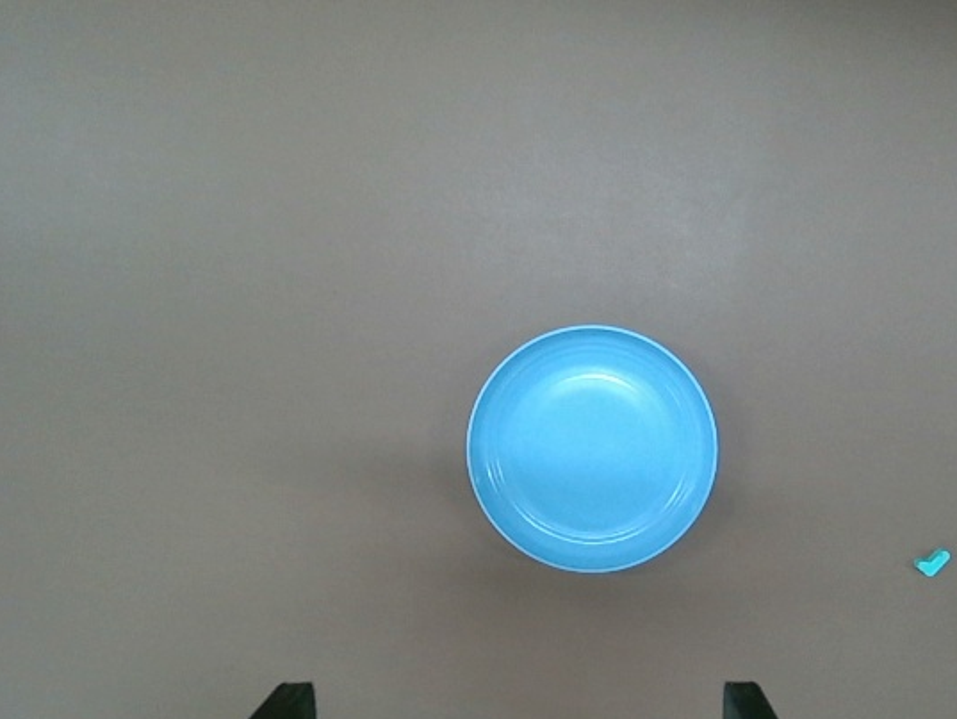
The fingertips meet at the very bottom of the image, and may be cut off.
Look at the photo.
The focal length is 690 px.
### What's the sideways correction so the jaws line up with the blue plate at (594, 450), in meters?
right by 0.033 m

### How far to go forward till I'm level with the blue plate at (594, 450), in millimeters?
roughly 401 mm

